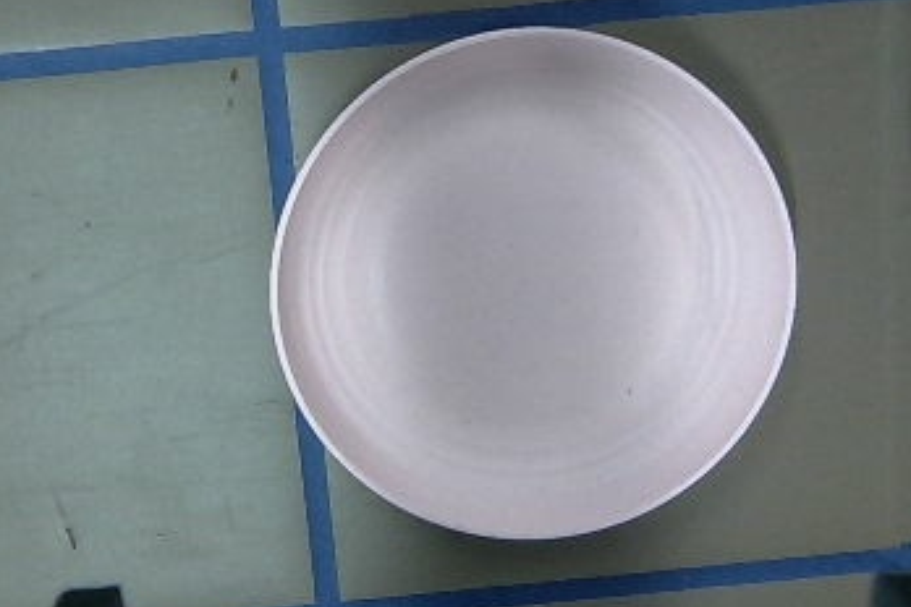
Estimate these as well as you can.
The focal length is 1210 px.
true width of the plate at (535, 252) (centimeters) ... 19.9
